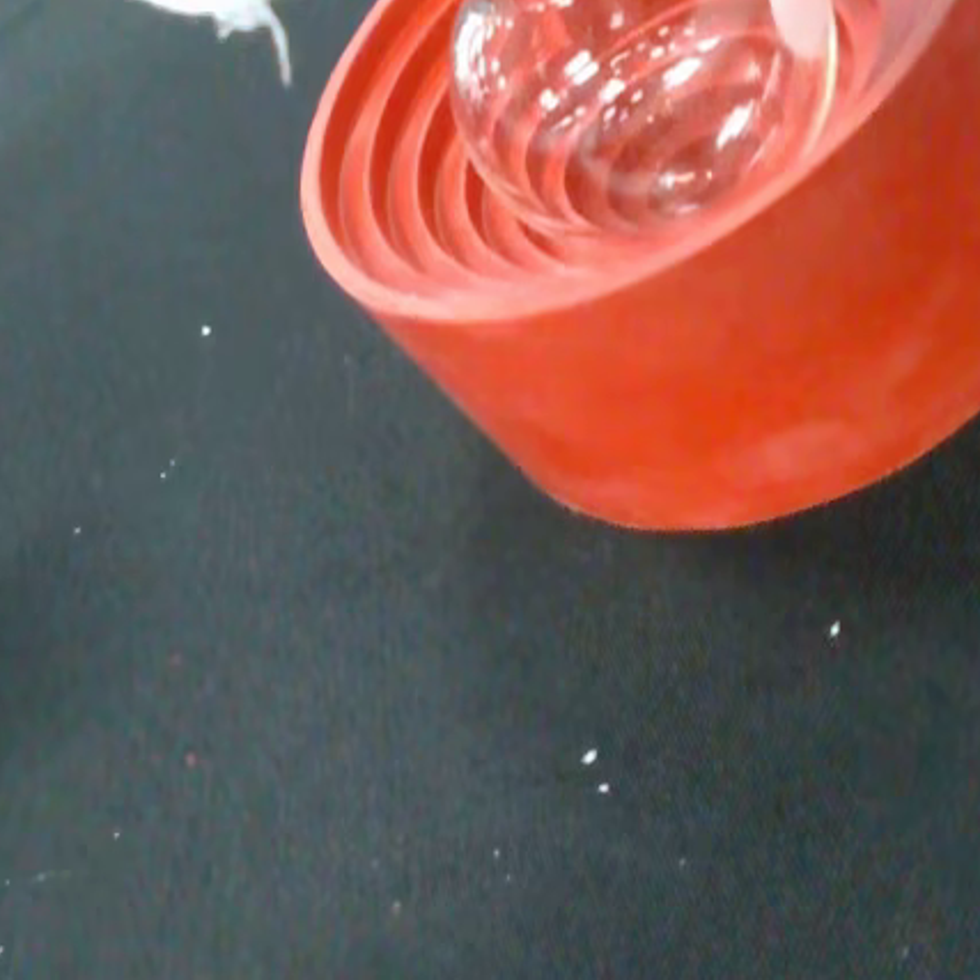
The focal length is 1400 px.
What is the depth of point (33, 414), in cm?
30.0
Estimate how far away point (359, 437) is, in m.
0.236
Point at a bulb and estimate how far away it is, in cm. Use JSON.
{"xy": [643, 37], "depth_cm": 16.8}
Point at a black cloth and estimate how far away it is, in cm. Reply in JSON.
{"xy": [175, 652], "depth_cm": 23.2}
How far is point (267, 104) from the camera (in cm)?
31.9
